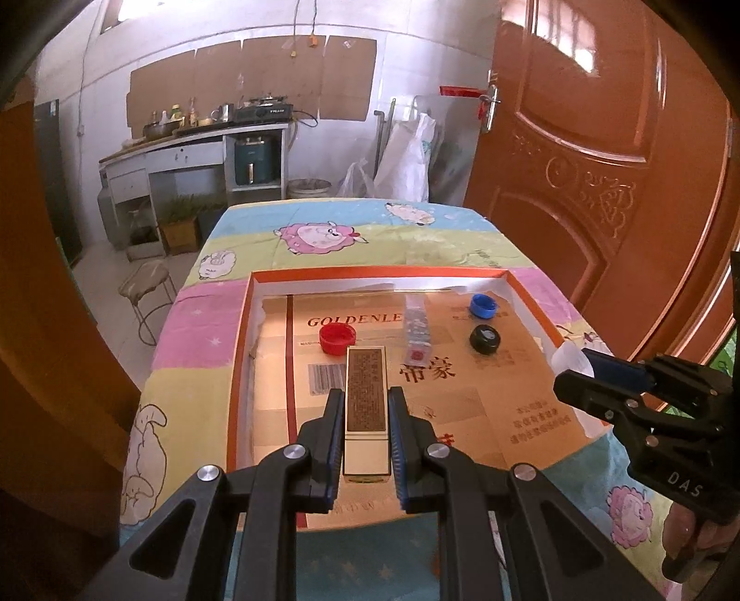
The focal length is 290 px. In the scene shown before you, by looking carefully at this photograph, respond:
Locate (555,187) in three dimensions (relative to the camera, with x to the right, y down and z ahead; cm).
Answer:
(49.8, -36.0, 57.1)

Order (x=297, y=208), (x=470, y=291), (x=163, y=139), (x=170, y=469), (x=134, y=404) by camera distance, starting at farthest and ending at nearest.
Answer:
(x=163, y=139)
(x=297, y=208)
(x=470, y=291)
(x=134, y=404)
(x=170, y=469)

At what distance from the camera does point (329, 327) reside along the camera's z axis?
0.239m

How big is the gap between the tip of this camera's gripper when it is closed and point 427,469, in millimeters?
58

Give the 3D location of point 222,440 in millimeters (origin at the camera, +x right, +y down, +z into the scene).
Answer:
(-101, 82, 168)

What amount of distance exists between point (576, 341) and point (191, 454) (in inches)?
16.35

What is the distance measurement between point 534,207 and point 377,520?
0.839m

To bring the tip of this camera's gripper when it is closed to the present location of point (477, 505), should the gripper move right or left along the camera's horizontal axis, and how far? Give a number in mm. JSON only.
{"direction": "right", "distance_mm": 27}

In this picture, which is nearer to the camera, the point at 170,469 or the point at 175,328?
the point at 170,469

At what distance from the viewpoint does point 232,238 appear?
379 millimetres

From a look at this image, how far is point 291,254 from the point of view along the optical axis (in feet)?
1.162

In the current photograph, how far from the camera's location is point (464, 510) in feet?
0.178

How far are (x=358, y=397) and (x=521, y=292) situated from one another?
27.1 cm

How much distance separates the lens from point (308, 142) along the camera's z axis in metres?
1.586

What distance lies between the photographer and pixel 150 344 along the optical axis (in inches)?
38.59

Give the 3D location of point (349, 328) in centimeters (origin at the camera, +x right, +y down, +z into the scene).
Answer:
(-1.5, 0.4, 23.9)

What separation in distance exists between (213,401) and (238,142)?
1.610 metres

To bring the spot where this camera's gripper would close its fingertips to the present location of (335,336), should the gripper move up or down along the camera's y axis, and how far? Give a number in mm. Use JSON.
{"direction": "up", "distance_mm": 24}

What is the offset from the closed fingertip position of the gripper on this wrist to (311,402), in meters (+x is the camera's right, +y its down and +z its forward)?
(-0.041, 0.023, 0.068)

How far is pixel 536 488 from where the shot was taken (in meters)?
0.056

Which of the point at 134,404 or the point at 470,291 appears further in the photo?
the point at 470,291

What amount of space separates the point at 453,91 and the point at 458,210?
1209 millimetres

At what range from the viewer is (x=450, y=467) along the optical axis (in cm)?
7.1

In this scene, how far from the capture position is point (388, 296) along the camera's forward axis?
0.302 metres

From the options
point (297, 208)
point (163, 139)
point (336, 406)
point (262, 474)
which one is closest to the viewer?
point (262, 474)

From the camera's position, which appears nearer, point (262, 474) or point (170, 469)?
point (262, 474)

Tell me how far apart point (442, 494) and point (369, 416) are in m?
0.048
